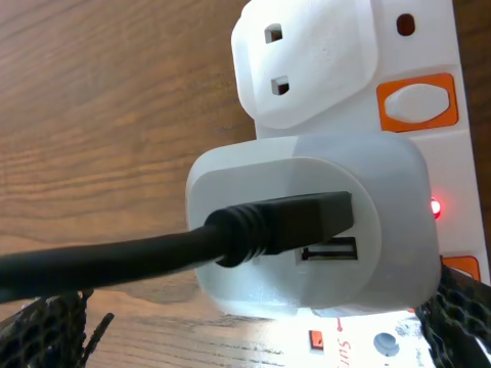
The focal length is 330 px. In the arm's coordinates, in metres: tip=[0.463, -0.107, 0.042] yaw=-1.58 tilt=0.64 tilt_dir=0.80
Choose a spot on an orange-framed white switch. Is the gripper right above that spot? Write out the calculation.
Orange-framed white switch: at (416, 102)
Spot straight below the gripper: (236, 304)
Offset right in the image ≈ 0.045 m
Offset up in the image ≈ 0.058 m
Image right, in the arm's axes = (cos(yaw), sin(yaw)) = (cos(-1.58), sin(-1.58)) = (-0.009, -1.000)
Image up, in the arm's axes = (-sin(yaw), cos(yaw)) = (1.000, -0.009)
Move = offset right * image right + offset up * image up = 0.045 * (-0.009, -1.000) + 0.058 * (1.000, -0.009) = (0.058, -0.046) m
Goal = tip + move = (0.463, -0.107) + (0.058, -0.046) = (0.521, -0.153) m
Length of the move = sqrt(0.058^2 + (-0.046)^2) = 0.074 m
Lined up (within 0.02 m)? 0.074 >= 0.02, so no
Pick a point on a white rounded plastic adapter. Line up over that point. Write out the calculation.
White rounded plastic adapter: at (384, 174)
Spot straight below the gripper: (236, 304)
Offset right in the image ≈ 0.039 m
Offset up in the image ≈ 0.037 m
Image right, in the arm's axes = (cos(yaw), sin(yaw)) = (cos(-1.58), sin(-1.58)) = (-0.009, -1.000)
Image up, in the arm's axes = (-sin(yaw), cos(yaw)) = (1.000, -0.009)
Move = offset right * image right + offset up * image up = 0.039 * (-0.009, -1.000) + 0.037 * (1.000, -0.009) = (0.037, -0.039) m
Goal = tip + move = (0.463, -0.107) + (0.037, -0.039) = (0.500, -0.146) m
Length of the move = sqrt(0.037^2 + (-0.039)^2) = 0.054 m
Lined up to begin with (within 0.02 m)? 0.054 >= 0.02, so no
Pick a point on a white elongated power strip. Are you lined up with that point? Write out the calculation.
White elongated power strip: at (322, 61)
Spot straight below the gripper: (236, 304)
Offset right in the image ≈ 0.018 m
Offset up in the image ≈ 0.073 m
Image right, in the arm's axes = (cos(yaw), sin(yaw)) = (cos(-1.58), sin(-1.58)) = (-0.009, -1.000)
Image up, in the arm's axes = (-sin(yaw), cos(yaw)) = (1.000, -0.009)
Move = offset right * image right + offset up * image up = 0.018 * (-0.009, -1.000) + 0.073 * (1.000, -0.009) = (0.073, -0.019) m
Goal = tip + move = (0.463, -0.107) + (0.073, -0.019) = (0.536, -0.126) m
Length of the move = sqrt(0.073^2 + (-0.019)^2) = 0.075 m
Lined up (within 0.02 m)? 0.075 >= 0.02, so no
